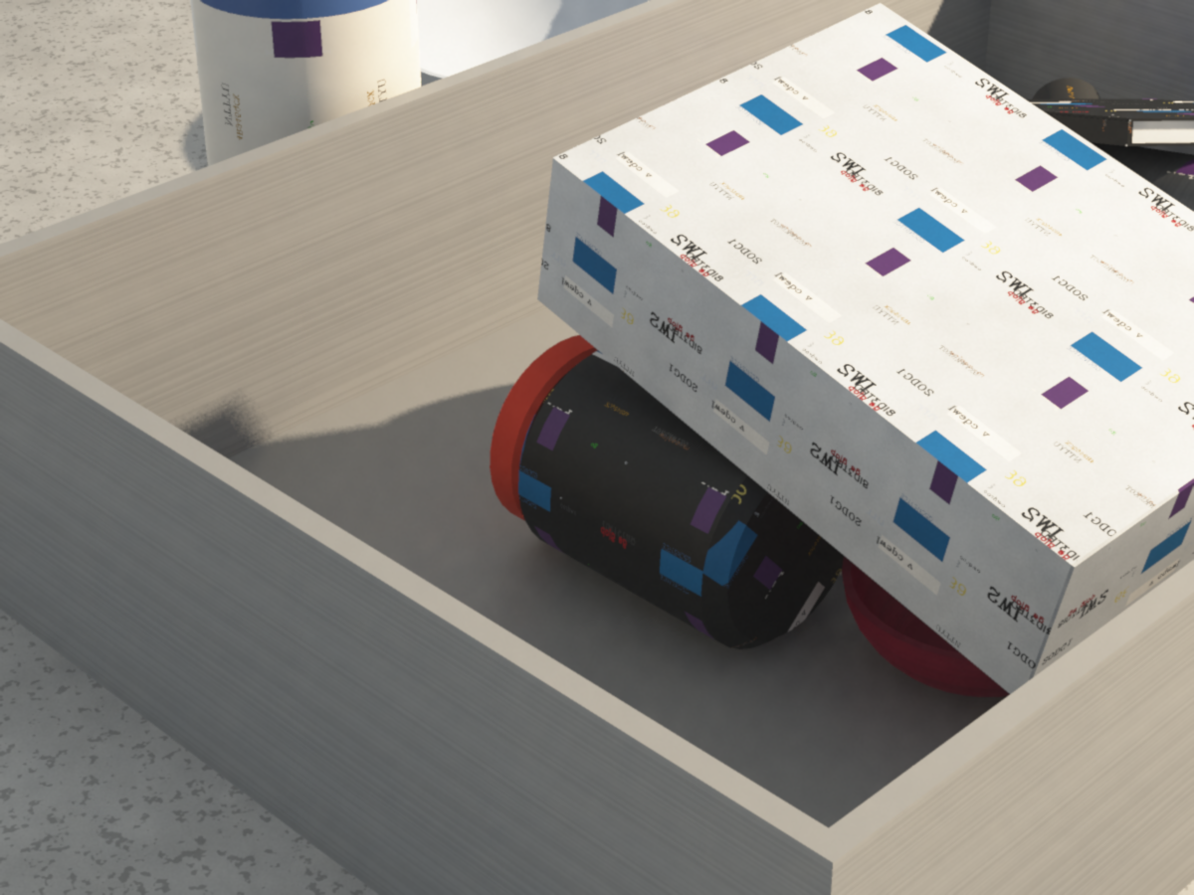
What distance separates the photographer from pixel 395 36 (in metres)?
0.881

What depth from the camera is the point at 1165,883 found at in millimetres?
665

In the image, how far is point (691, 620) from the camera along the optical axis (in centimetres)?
75.3

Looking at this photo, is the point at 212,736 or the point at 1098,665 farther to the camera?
the point at 212,736

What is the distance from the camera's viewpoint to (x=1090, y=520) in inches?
25.22

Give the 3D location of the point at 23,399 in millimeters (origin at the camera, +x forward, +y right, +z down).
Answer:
(722, -182, -15)

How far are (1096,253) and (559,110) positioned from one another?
0.939 ft

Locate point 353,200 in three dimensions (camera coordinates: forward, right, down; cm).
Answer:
(87.5, -9.3, -9.5)

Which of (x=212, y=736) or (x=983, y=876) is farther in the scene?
(x=212, y=736)

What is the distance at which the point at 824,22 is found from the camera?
3.426 feet

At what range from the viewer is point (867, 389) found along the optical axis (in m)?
0.669

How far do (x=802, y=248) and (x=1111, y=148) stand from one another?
0.209m

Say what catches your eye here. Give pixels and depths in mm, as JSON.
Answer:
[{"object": "jar", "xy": [652, 501], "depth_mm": 744}]

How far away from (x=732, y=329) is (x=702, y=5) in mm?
320

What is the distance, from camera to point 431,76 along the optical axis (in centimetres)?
104.9

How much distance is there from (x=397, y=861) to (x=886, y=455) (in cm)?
18.5

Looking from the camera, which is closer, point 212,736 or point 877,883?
point 877,883

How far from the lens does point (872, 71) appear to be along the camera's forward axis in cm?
78.3
